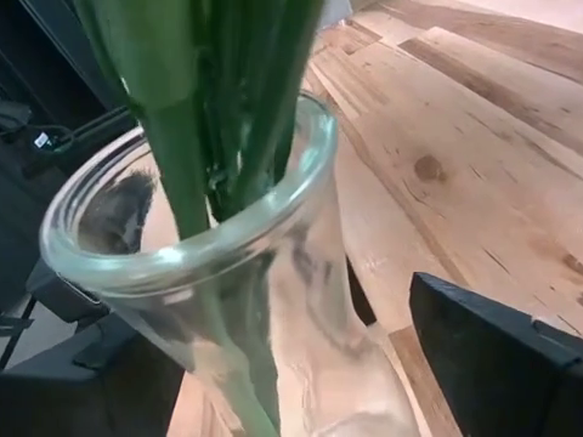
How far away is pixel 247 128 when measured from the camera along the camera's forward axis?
0.210 ft

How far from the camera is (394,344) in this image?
182mm

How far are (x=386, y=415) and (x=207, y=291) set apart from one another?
119mm

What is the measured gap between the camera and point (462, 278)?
0.633 ft

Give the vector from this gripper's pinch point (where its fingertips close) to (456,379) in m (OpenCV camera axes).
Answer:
(0.030, 0.016, -0.024)

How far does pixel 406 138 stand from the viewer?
0.988ft

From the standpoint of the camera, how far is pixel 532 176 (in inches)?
8.74

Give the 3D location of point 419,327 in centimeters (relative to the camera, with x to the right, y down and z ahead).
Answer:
(3.2, 2.8, 10.1)

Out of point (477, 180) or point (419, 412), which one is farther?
point (477, 180)

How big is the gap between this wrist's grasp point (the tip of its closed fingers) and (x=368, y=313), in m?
0.100

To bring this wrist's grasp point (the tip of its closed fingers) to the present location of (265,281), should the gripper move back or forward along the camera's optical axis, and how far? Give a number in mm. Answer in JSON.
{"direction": "back", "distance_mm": 39}

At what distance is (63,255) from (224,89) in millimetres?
40

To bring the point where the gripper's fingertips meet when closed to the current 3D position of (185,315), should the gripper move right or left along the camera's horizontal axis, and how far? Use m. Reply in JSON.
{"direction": "left", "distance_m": 0.024}

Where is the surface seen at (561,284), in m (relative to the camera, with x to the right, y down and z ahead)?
(0.114, 0.028, 0.171)

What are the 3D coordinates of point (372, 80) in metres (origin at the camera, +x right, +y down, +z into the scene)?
(0.082, -0.141, 0.405)

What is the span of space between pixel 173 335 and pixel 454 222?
186 millimetres

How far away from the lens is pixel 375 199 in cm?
26.3

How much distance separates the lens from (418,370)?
0.169 metres

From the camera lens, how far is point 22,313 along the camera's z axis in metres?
1.995

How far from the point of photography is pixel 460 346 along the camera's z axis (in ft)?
0.275

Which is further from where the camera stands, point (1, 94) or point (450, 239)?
point (1, 94)

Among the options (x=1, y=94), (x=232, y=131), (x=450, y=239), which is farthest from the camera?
(x=1, y=94)

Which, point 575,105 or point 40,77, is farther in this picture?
point 40,77

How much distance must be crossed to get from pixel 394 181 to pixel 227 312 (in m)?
0.218

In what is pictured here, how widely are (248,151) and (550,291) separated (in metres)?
0.163

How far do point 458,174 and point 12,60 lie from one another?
8.833 feet

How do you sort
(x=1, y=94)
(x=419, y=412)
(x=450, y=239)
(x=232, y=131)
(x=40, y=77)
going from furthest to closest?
(x=40, y=77)
(x=1, y=94)
(x=450, y=239)
(x=419, y=412)
(x=232, y=131)
